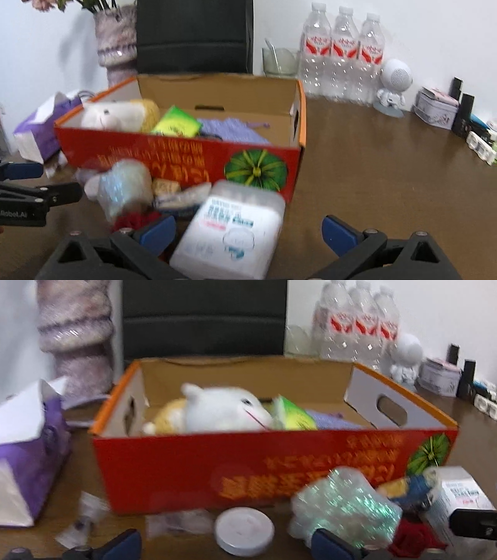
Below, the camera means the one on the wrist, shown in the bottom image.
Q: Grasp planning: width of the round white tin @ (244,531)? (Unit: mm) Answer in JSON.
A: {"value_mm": 41}
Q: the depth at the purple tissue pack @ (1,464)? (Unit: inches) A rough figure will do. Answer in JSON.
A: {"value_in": 6}
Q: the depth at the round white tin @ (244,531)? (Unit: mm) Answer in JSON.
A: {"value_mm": 192}
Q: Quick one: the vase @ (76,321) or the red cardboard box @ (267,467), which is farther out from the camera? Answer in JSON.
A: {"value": "vase"}
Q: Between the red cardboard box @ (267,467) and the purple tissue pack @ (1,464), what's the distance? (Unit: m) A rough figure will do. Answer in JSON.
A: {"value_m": 0.19}
